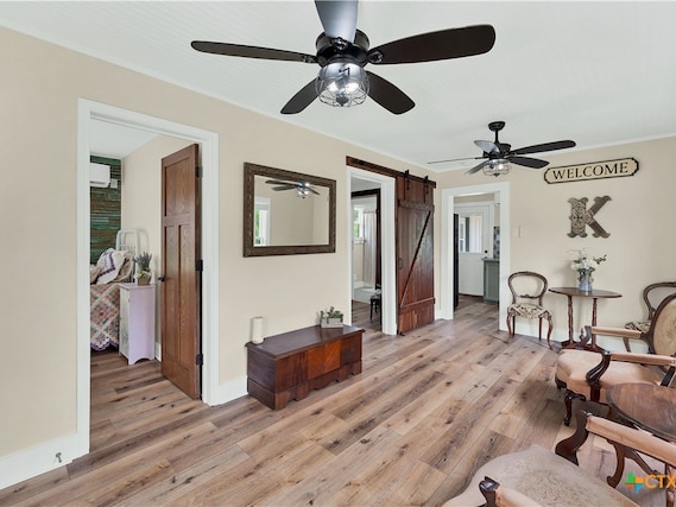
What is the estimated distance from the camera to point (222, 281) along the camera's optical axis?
2774 millimetres

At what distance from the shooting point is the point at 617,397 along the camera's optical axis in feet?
5.77

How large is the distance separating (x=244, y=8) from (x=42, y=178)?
1.54 m

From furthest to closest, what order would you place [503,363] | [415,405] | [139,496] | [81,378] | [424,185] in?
[424,185] → [503,363] → [415,405] → [81,378] → [139,496]

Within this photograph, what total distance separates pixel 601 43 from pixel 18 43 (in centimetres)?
346

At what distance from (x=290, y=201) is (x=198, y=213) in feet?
2.84

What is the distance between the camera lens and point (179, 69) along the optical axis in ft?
7.62

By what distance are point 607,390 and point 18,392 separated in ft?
11.7

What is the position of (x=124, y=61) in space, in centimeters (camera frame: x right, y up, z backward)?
(-144, 130, -221)

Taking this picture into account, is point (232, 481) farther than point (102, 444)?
No

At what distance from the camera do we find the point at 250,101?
2.82 m

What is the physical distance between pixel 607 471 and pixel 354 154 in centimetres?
358

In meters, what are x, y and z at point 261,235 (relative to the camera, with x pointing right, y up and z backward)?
(-0.71, 0.17, -3.03)

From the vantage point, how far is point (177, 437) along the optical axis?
2293 millimetres

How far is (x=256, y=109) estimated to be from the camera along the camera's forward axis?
296 cm

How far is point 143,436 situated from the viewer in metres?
2.30

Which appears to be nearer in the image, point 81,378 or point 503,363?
point 81,378

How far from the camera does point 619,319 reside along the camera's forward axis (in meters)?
3.90

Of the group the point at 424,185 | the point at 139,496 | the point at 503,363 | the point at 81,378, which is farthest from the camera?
the point at 424,185

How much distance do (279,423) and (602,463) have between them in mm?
2152

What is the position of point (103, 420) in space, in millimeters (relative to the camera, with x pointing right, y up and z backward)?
(-1782, -1279, -2498)

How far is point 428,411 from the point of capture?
103 inches

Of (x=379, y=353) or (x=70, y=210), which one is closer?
(x=70, y=210)
